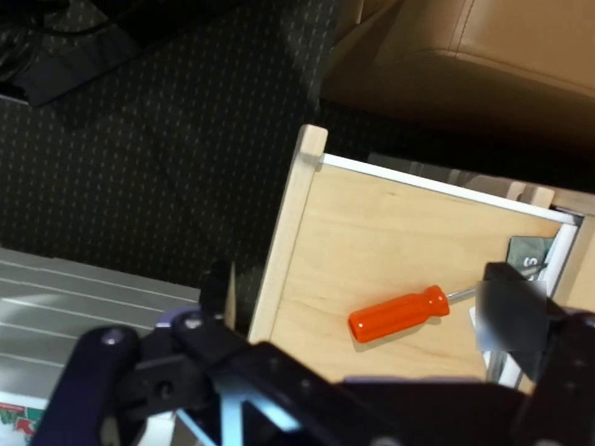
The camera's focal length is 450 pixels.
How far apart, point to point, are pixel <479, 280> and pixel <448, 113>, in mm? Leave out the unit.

385

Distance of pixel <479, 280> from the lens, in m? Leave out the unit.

0.434

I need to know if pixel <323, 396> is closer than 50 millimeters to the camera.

No.

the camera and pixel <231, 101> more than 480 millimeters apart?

Yes.

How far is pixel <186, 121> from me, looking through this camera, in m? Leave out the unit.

1.059

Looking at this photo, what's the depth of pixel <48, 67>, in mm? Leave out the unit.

945

